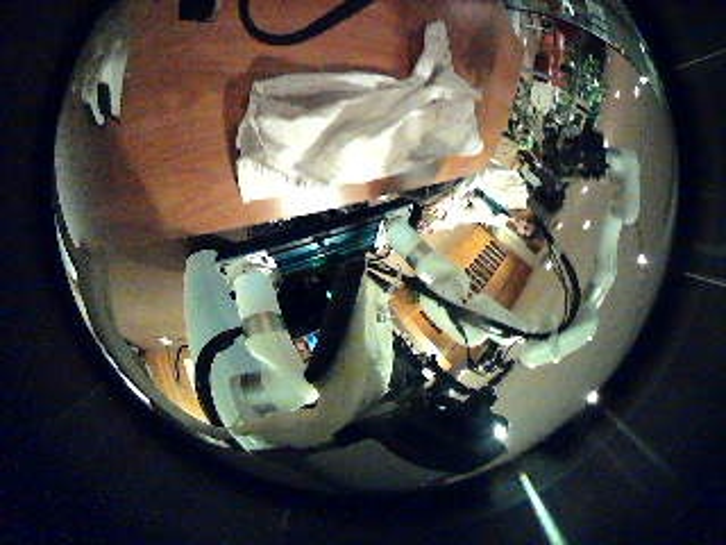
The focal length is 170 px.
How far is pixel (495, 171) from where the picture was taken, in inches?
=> approx. 35.7 inches
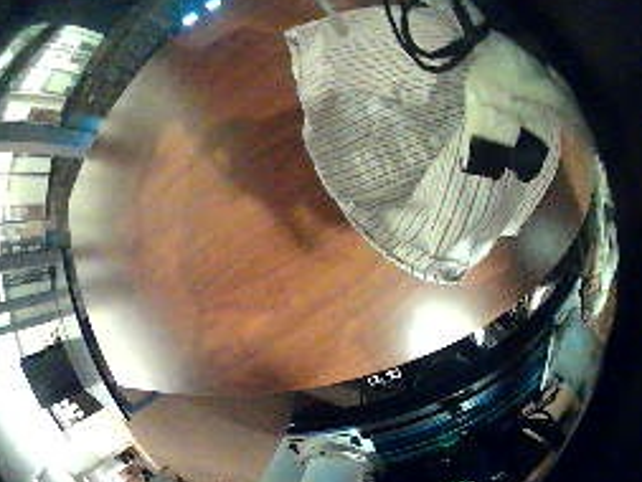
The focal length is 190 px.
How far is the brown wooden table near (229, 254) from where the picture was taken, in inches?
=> approx. 6.3 inches
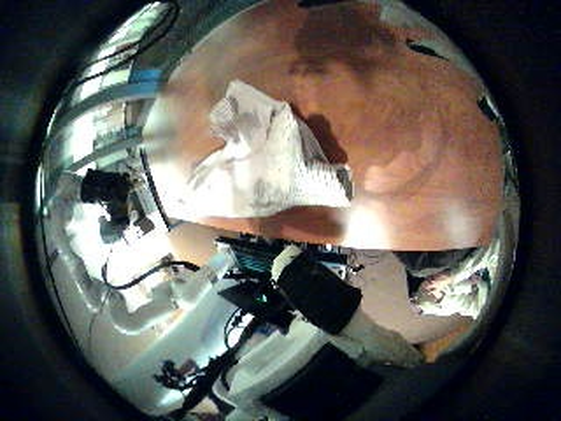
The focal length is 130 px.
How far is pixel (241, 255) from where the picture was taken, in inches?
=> approx. 22.0 inches
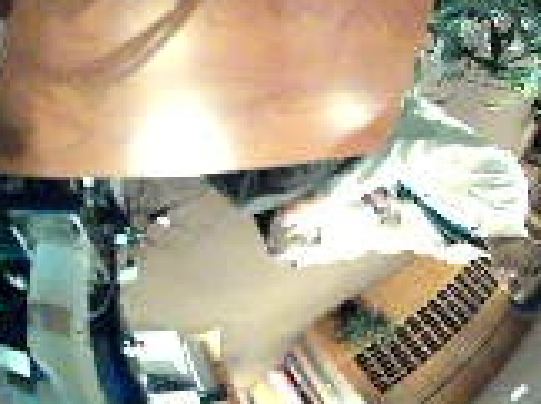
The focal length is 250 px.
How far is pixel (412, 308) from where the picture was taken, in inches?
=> approx. 163.4 inches
